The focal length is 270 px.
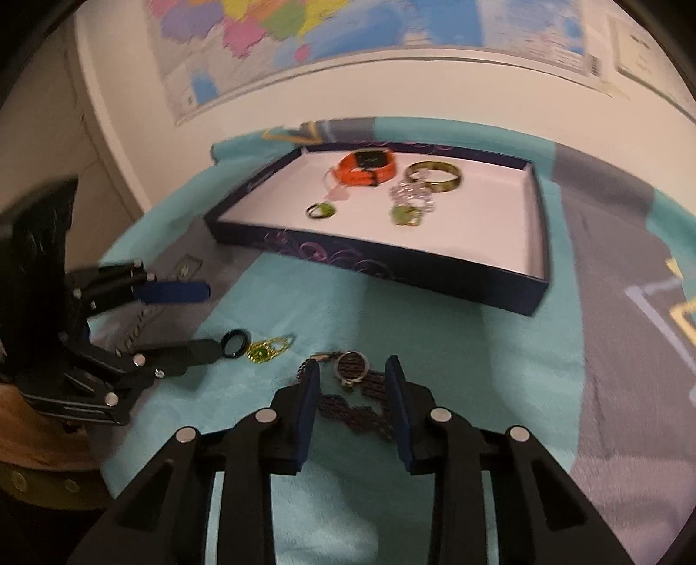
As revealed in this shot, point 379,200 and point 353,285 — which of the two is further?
point 379,200

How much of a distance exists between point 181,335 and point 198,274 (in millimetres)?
71

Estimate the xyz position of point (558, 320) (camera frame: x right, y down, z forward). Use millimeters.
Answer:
(130, 12, 129)

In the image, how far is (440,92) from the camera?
259 millimetres

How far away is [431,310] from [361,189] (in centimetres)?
16.4

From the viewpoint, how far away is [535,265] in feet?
0.49

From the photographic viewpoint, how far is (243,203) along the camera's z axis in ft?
0.89

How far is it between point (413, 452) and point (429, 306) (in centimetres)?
10.3

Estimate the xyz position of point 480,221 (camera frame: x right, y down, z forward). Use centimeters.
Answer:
(10.9, -6.7, 19.7)

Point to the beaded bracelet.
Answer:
(353, 413)

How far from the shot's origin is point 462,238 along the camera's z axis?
187mm

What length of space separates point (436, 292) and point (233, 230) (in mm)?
181

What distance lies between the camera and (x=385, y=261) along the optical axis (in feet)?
0.53

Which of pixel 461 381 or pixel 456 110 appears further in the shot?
pixel 456 110

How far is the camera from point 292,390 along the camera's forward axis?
0.09 m

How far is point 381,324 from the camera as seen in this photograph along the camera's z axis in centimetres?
15.5

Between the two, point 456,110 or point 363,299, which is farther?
point 456,110

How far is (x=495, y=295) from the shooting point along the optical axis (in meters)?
0.14
